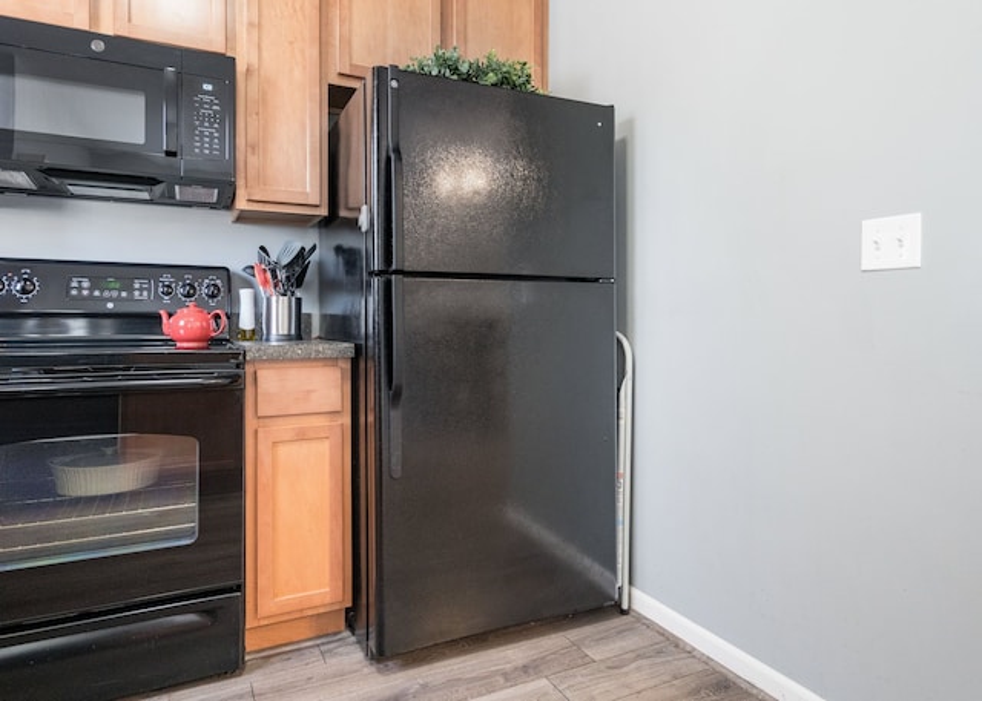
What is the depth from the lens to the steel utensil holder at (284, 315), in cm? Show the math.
Edge pixels: (281, 294), (281, 341)
Actual size across the line of sight ~ 15.7 cm
Size in pixels = 341 - 294 = 47 px
Focal length ~ 600 px
Depth = focal length * actual size / size in pixels = 600 * 15.7 / 47 = 200.4 cm
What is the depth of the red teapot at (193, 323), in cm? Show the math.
Edge pixels: (161, 326), (227, 326)
Actual size across the line of sight ~ 18.6 cm
Size in pixels = 227 - 161 = 66 px
Depth = focal length * actual size / size in pixels = 600 * 18.6 / 66 = 169.1 cm
